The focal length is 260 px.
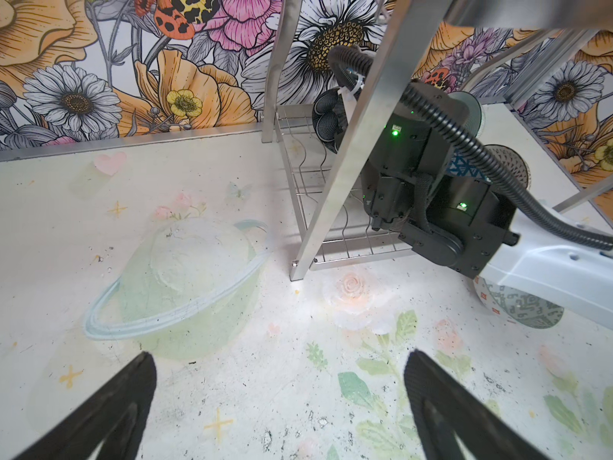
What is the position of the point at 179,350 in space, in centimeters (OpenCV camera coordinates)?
(-16.6, 14.6, 32.5)

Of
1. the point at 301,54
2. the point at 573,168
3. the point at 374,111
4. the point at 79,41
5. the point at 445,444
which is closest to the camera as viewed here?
the point at 445,444

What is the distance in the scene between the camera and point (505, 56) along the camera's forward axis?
442mm

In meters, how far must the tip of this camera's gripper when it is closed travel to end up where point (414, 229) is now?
0.195

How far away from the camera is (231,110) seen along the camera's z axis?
0.499 meters

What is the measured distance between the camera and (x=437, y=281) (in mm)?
442

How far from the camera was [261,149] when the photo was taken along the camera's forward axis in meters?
0.492

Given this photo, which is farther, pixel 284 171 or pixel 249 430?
pixel 284 171

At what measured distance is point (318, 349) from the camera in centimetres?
36.1

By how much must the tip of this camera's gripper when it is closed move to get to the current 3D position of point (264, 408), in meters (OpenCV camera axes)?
(-0.044, 0.156, 0.224)

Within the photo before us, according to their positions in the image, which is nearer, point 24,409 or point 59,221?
point 24,409

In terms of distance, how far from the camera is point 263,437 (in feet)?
1.010

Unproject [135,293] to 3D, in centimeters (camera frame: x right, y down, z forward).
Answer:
(-24.0, 8.2, 34.0)

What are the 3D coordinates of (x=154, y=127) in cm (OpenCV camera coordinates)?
(-29.9, -18.8, 47.4)

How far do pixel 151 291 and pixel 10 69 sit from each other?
0.359m

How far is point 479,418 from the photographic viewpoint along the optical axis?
0.072 meters

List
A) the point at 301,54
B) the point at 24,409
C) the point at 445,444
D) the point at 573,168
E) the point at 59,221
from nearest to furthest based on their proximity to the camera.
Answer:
the point at 445,444 < the point at 24,409 < the point at 59,221 < the point at 301,54 < the point at 573,168

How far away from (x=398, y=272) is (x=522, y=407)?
22.0 cm

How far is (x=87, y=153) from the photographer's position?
41.4cm

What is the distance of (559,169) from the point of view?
0.629 m

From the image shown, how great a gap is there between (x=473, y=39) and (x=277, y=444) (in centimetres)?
75.4

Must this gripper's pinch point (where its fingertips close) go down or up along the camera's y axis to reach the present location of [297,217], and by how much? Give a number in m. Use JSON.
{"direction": "up", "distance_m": 0.068}

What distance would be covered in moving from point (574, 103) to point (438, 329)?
64.9 cm

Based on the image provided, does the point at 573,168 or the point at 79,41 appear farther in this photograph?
the point at 573,168

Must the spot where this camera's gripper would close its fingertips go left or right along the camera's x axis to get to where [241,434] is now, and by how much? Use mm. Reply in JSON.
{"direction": "left", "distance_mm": 67}

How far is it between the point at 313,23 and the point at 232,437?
0.561m
